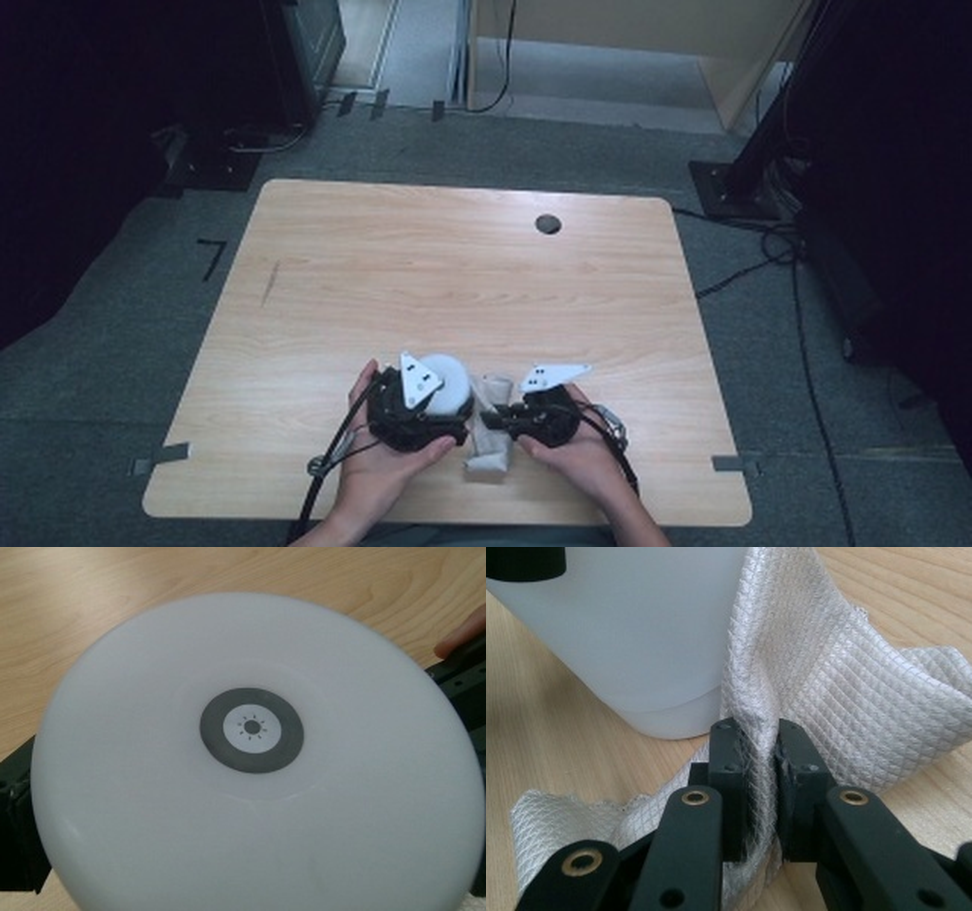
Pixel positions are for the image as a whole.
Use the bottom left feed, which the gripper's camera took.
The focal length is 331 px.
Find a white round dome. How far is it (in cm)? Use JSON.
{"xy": [257, 775], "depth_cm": 6.1}
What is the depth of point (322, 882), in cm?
5.2
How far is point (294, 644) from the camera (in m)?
0.08
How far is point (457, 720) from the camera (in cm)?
6.9
